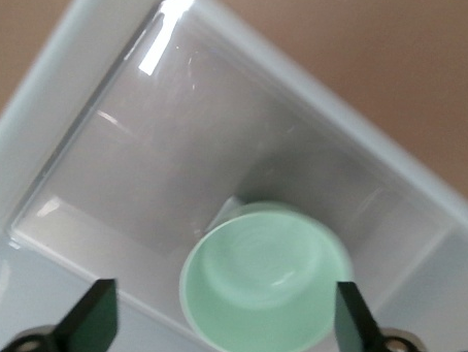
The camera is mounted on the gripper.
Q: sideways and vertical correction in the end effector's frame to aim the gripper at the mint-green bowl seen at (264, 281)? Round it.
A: Go 0.02 m to the right and 0.07 m down.
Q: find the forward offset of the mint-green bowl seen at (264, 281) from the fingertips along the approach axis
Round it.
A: The mint-green bowl seen at (264, 281): 0.17 m.
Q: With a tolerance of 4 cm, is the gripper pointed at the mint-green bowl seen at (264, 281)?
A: No
